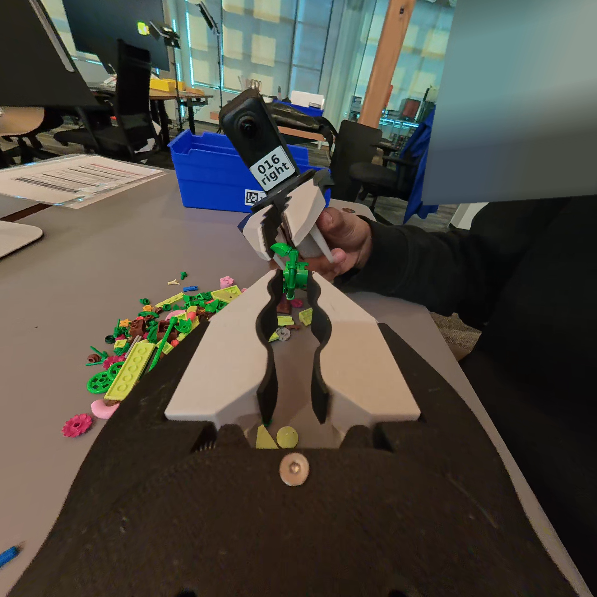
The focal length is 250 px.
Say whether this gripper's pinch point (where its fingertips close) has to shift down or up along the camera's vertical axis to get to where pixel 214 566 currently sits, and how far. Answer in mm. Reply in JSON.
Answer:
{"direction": "down", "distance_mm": 56}

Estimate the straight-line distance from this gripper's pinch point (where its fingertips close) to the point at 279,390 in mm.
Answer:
112

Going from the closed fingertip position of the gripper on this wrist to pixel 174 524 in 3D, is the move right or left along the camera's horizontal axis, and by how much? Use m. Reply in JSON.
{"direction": "left", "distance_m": 0.021}

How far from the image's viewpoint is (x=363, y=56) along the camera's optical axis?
4.945 m

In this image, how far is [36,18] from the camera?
281 mm

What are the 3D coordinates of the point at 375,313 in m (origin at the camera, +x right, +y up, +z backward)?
(0.099, -0.020, -0.323)

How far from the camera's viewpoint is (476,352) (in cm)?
29.0

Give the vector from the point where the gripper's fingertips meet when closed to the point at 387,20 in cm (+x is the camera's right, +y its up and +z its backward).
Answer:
(72.4, 224.7, -188.4)

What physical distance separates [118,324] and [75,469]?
0.111m

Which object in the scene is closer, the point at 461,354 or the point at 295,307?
the point at 295,307

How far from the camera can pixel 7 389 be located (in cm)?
17.9

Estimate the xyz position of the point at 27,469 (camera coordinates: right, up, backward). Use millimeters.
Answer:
(-159, -100, -147)

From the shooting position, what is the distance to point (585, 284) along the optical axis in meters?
0.196

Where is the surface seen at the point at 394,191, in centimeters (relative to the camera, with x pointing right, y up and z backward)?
(76.5, 85.1, -199.0)

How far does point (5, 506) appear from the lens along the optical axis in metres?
0.134

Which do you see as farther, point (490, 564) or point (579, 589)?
point (579, 589)

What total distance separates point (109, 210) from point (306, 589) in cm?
52.9

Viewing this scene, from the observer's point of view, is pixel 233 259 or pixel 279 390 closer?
pixel 279 390

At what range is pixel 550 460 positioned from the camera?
7.24 inches

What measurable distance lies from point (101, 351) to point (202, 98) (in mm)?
5388

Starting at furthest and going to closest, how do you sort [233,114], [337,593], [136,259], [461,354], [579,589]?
[461,354]
[136,259]
[233,114]
[579,589]
[337,593]

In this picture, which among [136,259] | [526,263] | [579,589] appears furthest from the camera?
[136,259]

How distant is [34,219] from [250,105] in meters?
0.367

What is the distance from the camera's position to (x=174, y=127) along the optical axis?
14.332 feet

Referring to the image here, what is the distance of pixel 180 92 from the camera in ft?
11.230

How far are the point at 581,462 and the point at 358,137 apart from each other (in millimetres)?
2861

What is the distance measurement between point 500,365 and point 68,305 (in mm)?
431
